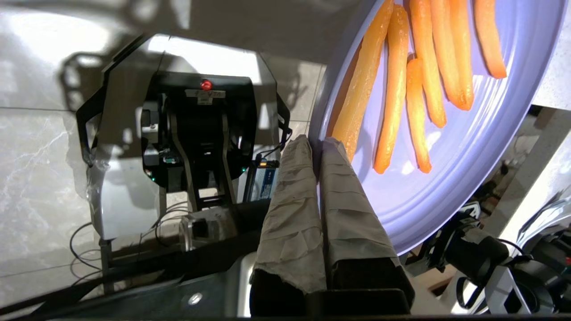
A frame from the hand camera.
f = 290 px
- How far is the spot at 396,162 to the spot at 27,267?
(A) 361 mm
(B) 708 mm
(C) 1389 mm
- (C)
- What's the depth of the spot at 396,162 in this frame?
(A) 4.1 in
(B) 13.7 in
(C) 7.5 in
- (C)
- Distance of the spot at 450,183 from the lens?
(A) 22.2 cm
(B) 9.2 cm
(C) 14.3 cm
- (A)
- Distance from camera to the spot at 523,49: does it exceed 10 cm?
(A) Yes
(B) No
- (A)
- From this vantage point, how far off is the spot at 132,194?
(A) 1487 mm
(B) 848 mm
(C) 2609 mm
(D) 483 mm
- (B)
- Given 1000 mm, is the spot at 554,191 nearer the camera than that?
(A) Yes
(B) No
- (A)
